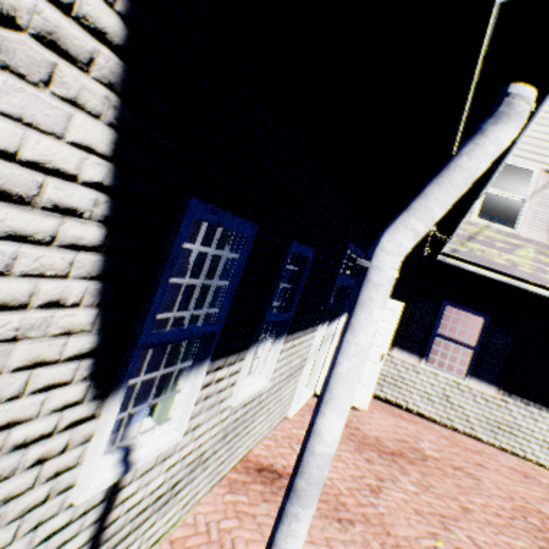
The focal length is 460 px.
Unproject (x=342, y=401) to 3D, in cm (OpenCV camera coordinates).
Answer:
(23, 40, 153)

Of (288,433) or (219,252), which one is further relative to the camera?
(288,433)

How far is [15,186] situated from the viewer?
144 centimetres

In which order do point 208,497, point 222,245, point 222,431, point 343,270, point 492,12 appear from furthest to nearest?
point 343,270 > point 208,497 > point 222,431 > point 222,245 > point 492,12

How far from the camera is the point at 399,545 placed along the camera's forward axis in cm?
496

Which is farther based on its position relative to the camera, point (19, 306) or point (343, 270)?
point (343, 270)

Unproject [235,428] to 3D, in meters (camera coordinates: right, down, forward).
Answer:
(-0.37, 1.53, 4.86)

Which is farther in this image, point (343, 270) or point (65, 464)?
point (343, 270)

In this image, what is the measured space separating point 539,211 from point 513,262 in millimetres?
1691

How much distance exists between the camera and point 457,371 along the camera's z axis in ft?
45.5

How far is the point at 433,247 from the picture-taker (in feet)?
22.5

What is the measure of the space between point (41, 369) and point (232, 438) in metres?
3.32

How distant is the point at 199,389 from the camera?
337cm

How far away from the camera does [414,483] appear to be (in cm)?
668

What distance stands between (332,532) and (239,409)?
5.03ft

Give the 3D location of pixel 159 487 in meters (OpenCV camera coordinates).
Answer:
(-0.79, 1.49, 3.48)

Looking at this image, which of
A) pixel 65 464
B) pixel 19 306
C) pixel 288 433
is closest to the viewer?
pixel 19 306

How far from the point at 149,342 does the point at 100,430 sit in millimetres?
463

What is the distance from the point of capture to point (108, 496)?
110 inches

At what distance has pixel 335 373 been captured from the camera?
154 centimetres

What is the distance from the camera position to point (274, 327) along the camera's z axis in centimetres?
528

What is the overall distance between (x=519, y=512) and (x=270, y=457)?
12.8ft

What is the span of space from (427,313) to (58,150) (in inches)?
389
